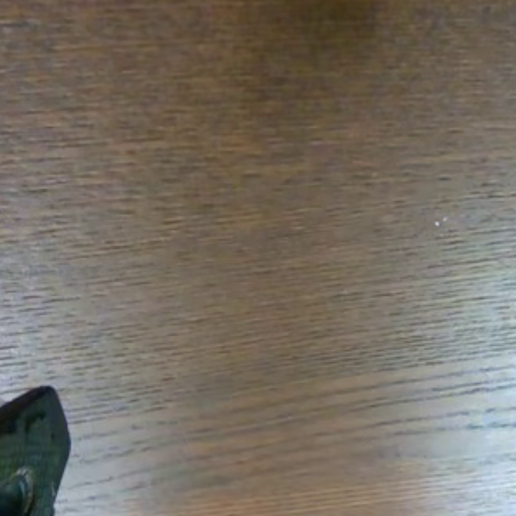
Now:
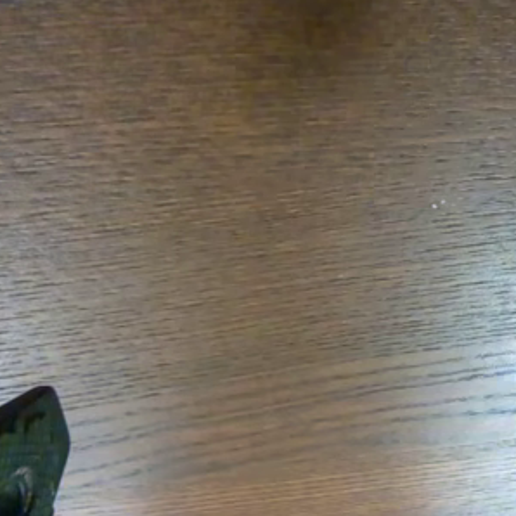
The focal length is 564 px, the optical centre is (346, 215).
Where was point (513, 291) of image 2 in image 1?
[513, 307]
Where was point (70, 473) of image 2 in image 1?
[75, 485]
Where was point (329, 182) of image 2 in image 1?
[334, 200]
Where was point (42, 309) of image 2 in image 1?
[50, 324]
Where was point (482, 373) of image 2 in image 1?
[484, 387]
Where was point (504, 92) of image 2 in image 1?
[505, 113]
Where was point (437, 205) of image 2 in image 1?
[439, 222]
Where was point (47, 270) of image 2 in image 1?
[56, 286]
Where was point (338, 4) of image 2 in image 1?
[343, 28]
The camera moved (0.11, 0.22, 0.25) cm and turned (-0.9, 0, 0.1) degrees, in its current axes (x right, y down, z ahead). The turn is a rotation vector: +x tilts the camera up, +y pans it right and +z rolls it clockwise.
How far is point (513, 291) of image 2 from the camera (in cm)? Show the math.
Same point in image 1: (513, 307)
Lens distortion: small
Corrected for the turn = (513, 307) rotated by (0.9, 0, -0.1) degrees = (513, 298)
Parallax in y = 298 - 291 = 7 px, too small to triangulate
Estimated depth ≈ 16.0 cm
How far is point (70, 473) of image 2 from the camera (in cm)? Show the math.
Same point in image 1: (75, 485)
Lens distortion: small
Corrected for the turn = (75, 485) rotated by (0.9, 0, -0.1) degrees = (77, 475)
Parallax in x = 77 - 70 = 7 px, too small to triangulate
Estimated depth ≈ 17.4 cm
